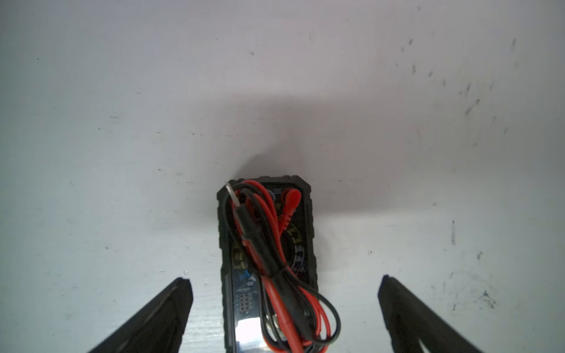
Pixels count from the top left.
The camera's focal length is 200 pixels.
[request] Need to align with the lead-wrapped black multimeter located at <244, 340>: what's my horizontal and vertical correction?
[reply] Left 1 inch / down 2 inches.
